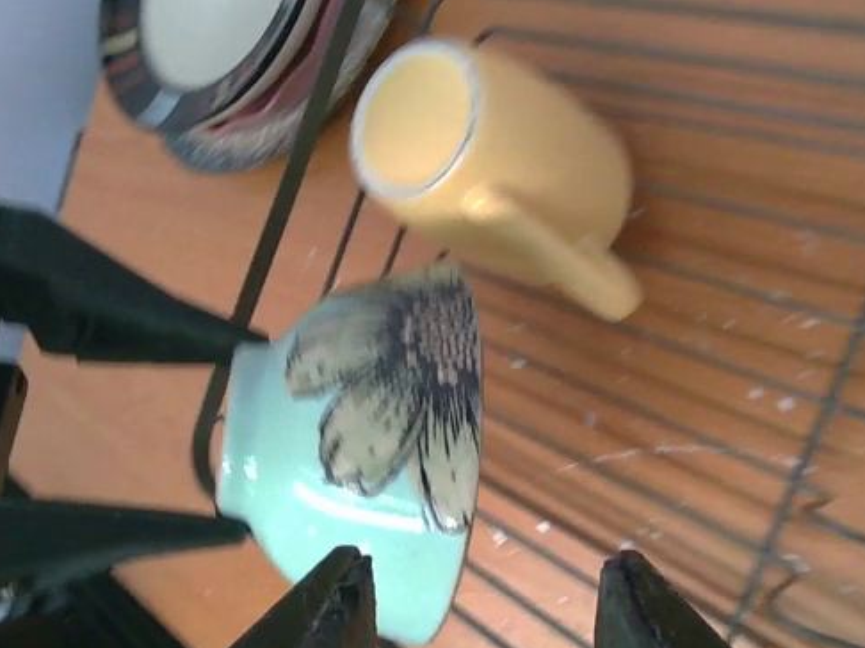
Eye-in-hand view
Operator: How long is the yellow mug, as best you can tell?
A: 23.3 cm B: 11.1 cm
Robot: B
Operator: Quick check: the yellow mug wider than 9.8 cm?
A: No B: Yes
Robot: A
